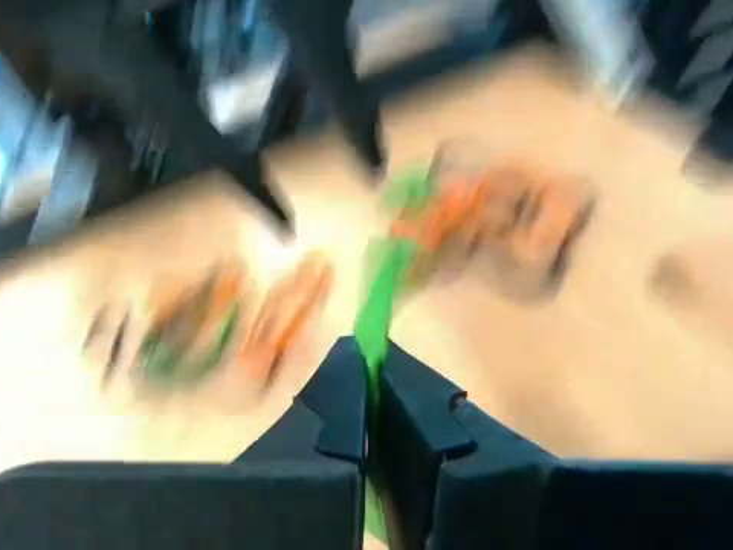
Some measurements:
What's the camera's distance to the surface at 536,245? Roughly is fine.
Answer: 27 centimetres
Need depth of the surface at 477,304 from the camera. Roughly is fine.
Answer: 25 centimetres
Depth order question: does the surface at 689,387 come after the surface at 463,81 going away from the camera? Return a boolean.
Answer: False
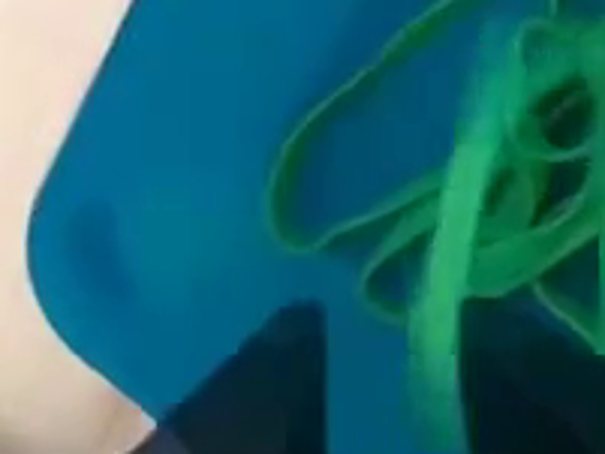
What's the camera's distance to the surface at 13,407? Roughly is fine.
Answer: 26 centimetres
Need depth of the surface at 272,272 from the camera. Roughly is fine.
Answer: 20 centimetres
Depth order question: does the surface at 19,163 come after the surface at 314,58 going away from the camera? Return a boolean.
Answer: True
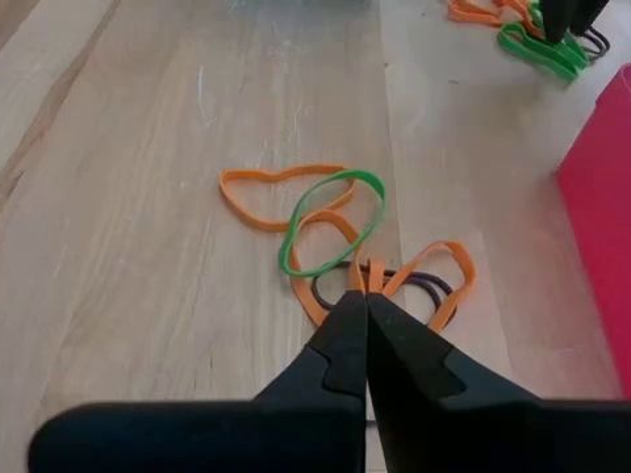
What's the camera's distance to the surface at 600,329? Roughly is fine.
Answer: 21 centimetres
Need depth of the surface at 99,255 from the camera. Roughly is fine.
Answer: 19 centimetres
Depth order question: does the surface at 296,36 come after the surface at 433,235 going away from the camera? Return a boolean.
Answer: True
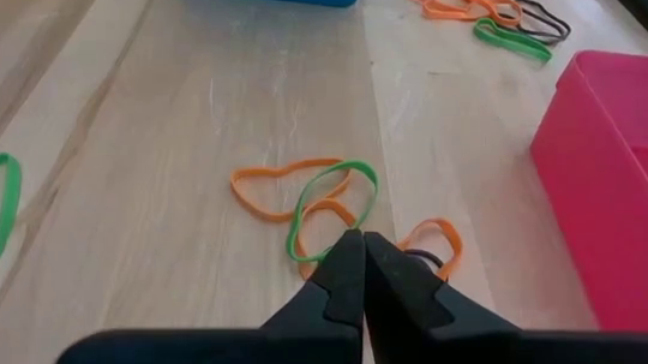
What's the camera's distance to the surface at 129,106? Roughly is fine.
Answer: 26 centimetres
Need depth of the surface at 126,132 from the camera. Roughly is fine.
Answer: 24 centimetres
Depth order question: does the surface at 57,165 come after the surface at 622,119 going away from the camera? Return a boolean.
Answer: False
